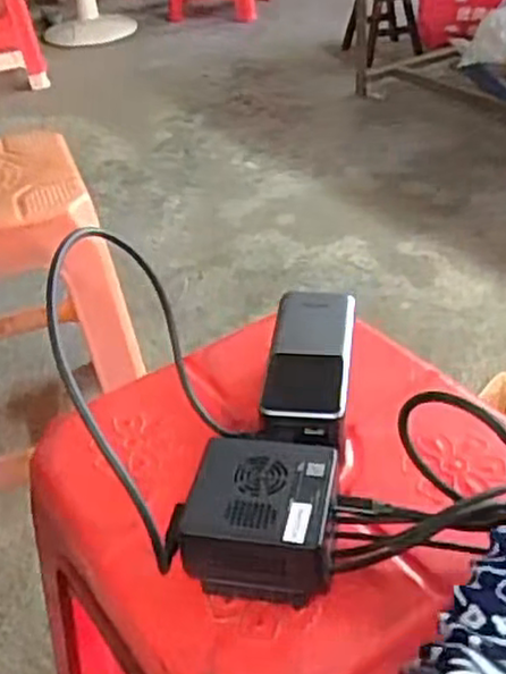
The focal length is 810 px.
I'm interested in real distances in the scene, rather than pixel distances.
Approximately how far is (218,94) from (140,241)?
1.158m

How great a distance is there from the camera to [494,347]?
4.862 feet

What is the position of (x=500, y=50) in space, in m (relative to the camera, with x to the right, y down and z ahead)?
(0.788, -0.912, 2.576)

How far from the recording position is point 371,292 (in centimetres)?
165.1

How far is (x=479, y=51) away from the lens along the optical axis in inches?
100.93

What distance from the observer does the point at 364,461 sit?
535mm

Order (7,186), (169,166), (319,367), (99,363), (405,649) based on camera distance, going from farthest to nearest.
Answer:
(169,166) > (99,363) > (7,186) > (319,367) > (405,649)

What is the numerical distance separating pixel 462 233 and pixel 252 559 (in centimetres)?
147.5

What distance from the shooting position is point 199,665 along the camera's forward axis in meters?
0.411

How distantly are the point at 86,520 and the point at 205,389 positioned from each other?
13.5 cm

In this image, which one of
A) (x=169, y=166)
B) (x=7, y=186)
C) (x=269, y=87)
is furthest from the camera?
(x=269, y=87)

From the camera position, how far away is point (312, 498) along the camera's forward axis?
435mm

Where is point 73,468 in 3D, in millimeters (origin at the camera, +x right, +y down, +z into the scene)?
(-116, 84, 522)

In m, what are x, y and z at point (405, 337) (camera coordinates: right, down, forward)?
(0.284, 0.000, 1.523)

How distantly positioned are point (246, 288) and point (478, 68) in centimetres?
139.6

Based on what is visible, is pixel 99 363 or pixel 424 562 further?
pixel 99 363

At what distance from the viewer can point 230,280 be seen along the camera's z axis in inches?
68.58

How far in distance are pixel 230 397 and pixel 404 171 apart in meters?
1.595

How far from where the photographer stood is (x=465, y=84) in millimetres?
2643

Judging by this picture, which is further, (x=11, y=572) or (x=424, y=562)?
(x=11, y=572)

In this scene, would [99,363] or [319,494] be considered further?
[99,363]

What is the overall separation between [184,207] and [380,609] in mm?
1665

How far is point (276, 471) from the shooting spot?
0.454m
